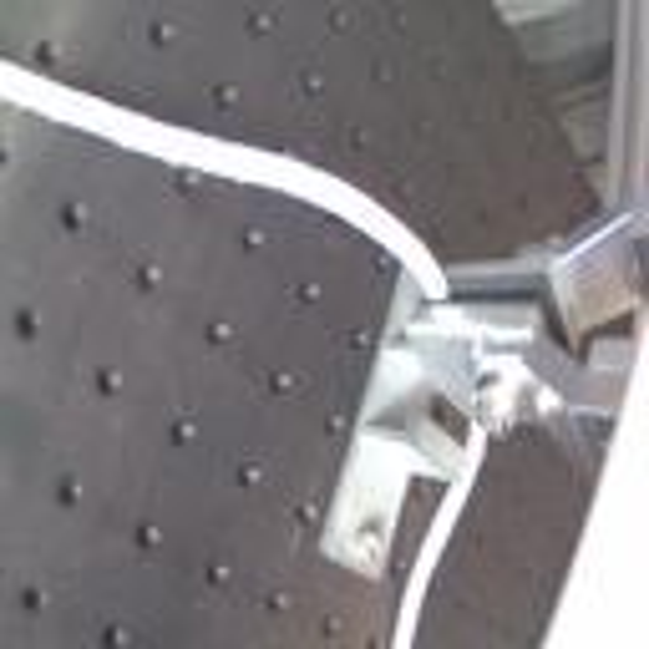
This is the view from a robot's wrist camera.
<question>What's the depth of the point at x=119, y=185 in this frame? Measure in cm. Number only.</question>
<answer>13.8</answer>
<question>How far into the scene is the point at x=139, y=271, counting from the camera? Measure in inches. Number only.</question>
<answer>5.6</answer>
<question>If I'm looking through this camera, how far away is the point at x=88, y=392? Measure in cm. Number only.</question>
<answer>13.3</answer>
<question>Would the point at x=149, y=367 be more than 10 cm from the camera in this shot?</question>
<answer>yes</answer>
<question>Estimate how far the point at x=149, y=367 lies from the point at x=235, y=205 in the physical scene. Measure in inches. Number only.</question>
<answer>1.8</answer>
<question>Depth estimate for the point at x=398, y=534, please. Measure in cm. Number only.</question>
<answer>19.7</answer>
